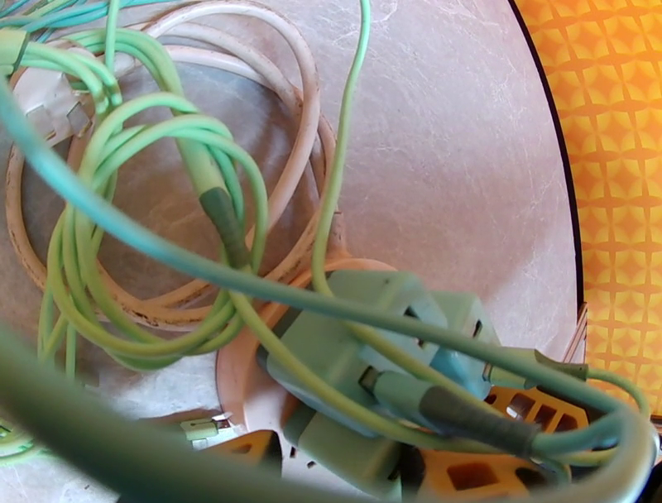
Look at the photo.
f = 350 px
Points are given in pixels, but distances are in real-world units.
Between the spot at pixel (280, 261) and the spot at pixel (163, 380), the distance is 6.7 centimeters.
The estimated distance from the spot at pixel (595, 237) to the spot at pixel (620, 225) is 5.6 centimeters.
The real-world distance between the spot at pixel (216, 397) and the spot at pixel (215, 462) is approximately 6.4 centimeters.
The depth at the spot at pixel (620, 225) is 41.0 centimeters.
